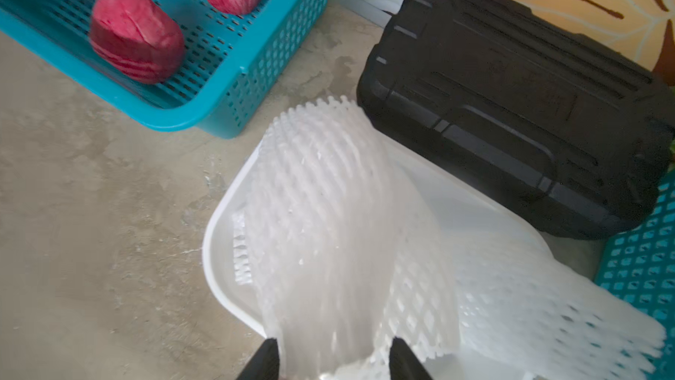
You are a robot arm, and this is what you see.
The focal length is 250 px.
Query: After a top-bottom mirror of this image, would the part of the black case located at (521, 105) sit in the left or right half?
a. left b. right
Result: b. right
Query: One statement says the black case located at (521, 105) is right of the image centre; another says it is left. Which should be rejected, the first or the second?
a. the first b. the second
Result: b. the second
